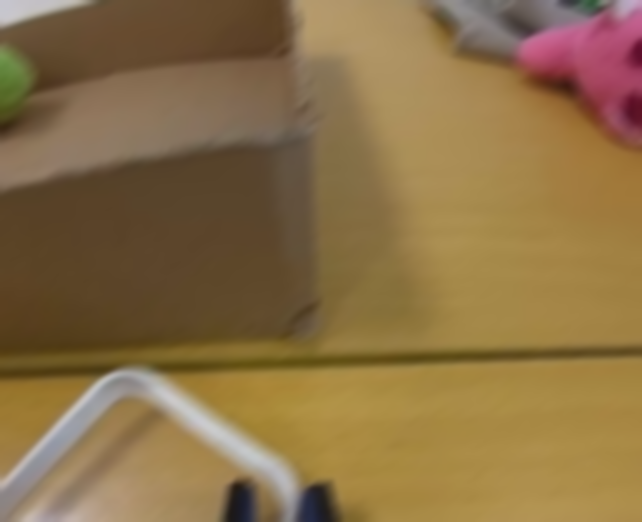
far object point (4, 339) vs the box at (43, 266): point (4, 339)
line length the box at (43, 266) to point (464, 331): 14.6cm
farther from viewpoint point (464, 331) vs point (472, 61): point (472, 61)
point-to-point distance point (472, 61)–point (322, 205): 32.1cm
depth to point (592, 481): 13.0cm
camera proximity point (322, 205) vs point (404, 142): point (322, 205)
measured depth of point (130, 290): 14.2cm
